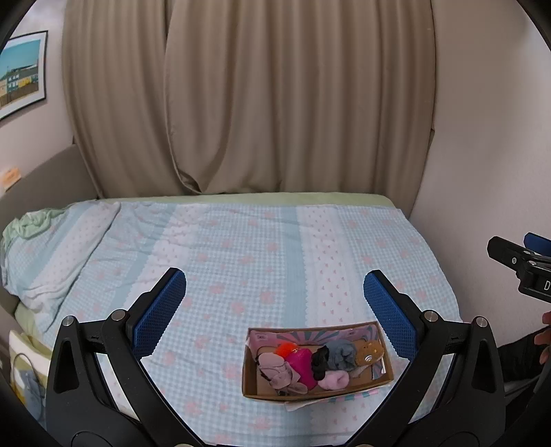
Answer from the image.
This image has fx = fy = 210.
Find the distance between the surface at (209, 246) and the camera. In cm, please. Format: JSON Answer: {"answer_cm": 82.0}
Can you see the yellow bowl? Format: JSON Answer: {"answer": false}
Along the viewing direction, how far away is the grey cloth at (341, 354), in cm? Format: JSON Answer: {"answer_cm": 40.9}
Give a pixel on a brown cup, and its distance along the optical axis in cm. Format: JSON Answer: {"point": null, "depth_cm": null}
